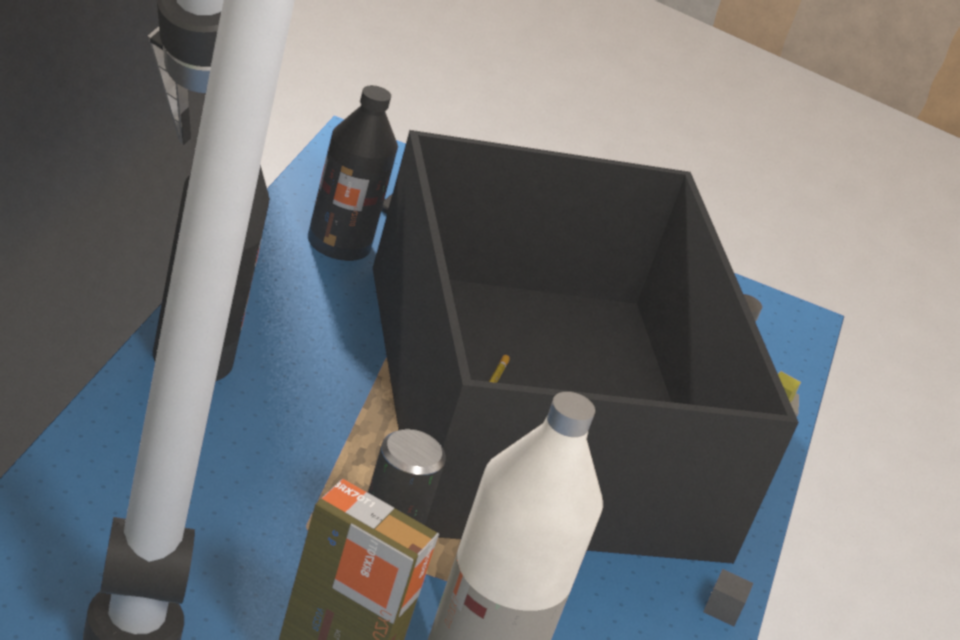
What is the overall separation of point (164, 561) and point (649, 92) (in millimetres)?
2823

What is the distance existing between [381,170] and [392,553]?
2.055ft

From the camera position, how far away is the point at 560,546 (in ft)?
4.12

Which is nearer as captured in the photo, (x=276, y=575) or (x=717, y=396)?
(x=276, y=575)

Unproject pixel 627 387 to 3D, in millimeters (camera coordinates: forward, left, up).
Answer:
(1809, -149, -68)

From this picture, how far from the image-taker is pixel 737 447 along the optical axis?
154.7 centimetres

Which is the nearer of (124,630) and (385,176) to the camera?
(124,630)

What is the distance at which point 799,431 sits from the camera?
72.04 inches

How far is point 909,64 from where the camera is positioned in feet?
13.68

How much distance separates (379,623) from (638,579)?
0.35 m

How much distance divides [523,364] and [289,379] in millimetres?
248

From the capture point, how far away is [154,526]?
1.28 meters

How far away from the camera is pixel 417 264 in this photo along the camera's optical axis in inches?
65.78

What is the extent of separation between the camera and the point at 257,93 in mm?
1115

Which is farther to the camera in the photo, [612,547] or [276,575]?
[612,547]

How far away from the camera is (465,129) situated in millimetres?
3628

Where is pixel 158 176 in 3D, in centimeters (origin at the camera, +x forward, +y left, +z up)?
(196.9, 35.3, 15.7)
